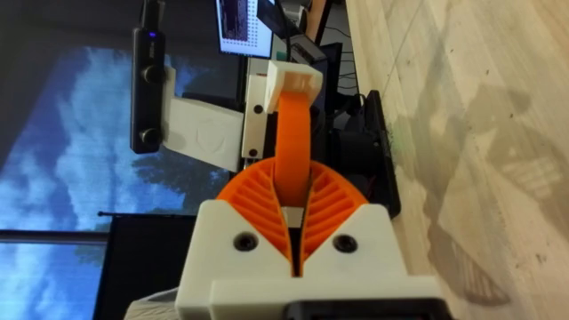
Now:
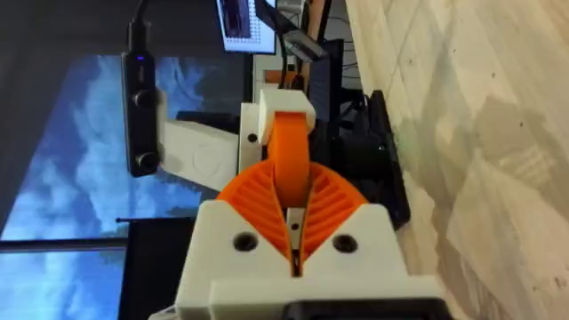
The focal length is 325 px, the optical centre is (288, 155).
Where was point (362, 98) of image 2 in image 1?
[358, 98]
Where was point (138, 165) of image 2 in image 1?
[141, 141]
